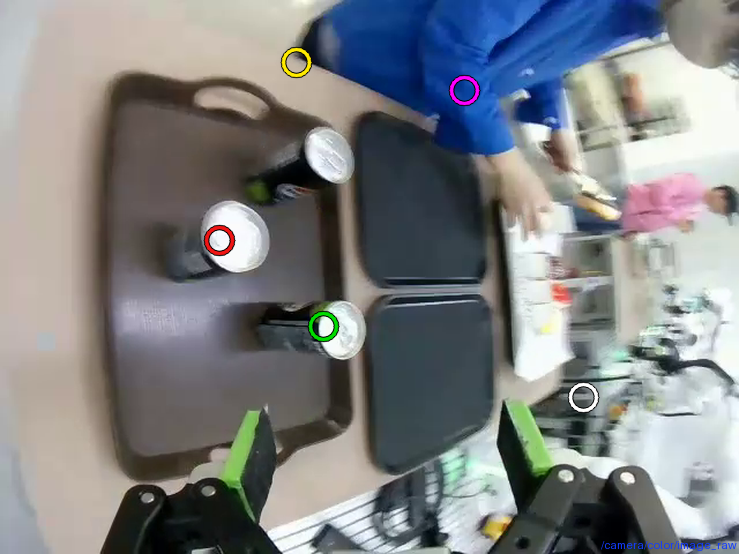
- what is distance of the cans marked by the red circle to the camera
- 28.3 cm
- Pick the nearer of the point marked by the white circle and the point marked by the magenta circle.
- The point marked by the magenta circle
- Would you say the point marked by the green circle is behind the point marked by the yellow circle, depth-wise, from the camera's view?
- No
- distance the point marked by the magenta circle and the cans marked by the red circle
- 46.0 cm
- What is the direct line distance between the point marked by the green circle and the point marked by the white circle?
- 315.1 cm
